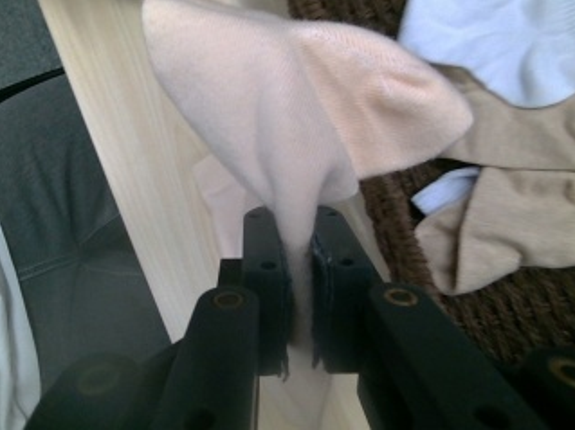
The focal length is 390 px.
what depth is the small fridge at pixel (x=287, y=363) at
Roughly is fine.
This photo doesn't show any small fridge.
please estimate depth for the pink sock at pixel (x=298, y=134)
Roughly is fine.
0.08 m.
